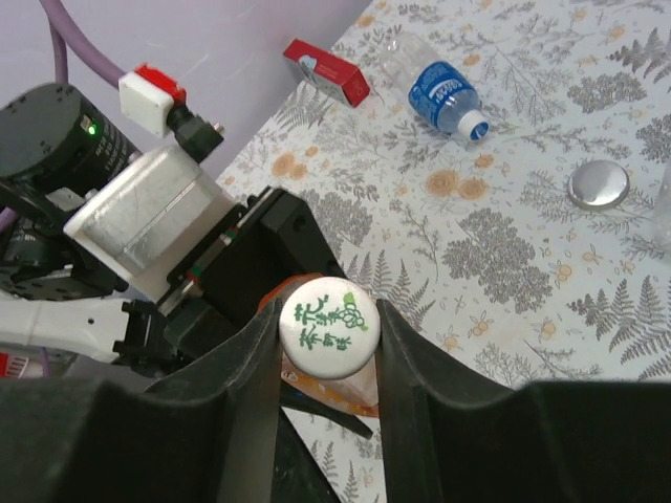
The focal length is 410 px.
lens-to-silver cap at 600,183 distance (cm): 40.6
the white cap at 329,319 width across (cm): 2.9
point-to-point distance the silver cap at 600,183–the white cap at 329,319 (cm): 39.9
range to the white cap at 329,319 (cm): 12.1
